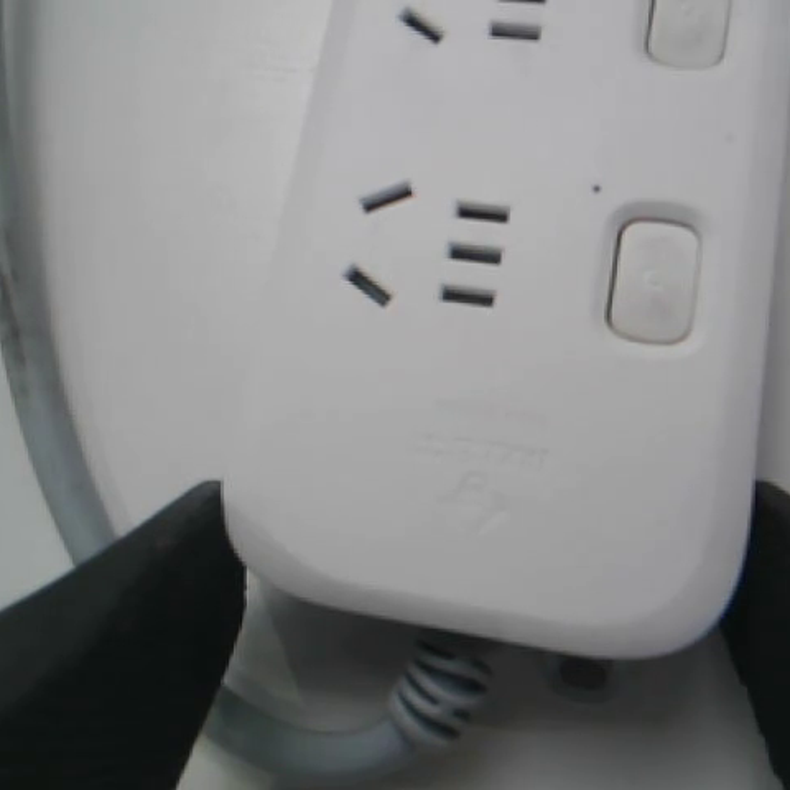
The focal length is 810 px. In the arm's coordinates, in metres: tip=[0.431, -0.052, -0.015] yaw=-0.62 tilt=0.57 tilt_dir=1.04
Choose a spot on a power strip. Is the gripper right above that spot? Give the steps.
Power strip: pixel (501, 427)
Where the gripper would land: (492, 574)
Gap right in the image ≈ 0.002 m
Gap up in the image ≈ 0.018 m
Image right, in the arm's axes = (cos(yaw), sin(yaw)) = (cos(-0.62), sin(-0.62)) = (0.814, -0.581)
Image up, in the arm's axes = (-sin(yaw), cos(yaw)) = (0.581, 0.814)
Move = gap right × image right + gap up × image up = 0.002 × (0.814, -0.581) + 0.018 × (0.581, 0.814) = (0.012, 0.013) m
Goal = tip + move = (0.431, -0.052) + (0.012, 0.013) = (0.443, -0.039) m
Distance to move = √(0.012² + 0.013²) = 0.018 m
Lined up (within 0.02 m)? 0.018 < 0.02, so yes
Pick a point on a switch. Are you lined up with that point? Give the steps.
Switch: pixel (657, 255)
Where the gripper would land: (492, 574)
Gap right in the image ≈ 0.022 m
Gap up in the image ≈ 0.040 m
Image right, in the arm's axes = (cos(yaw), sin(yaw)) = (cos(-0.62), sin(-0.62)) = (0.814, -0.581)
Image up, in the arm's axes = (-sin(yaw), cos(yaw)) = (0.581, 0.814)
Move = gap right × image right + gap up × image up = 0.022 × (0.814, -0.581) + 0.040 × (0.581, 0.814) = (0.041, 0.020) m
Goal = tip + move = (0.431, -0.052) + (0.041, 0.020) = (0.472, -0.032) m
Distance to move = √(0.041² + 0.020²) = 0.046 m
Lined up (within 0.02 m)? 0.046 ≥ 0.02, so no
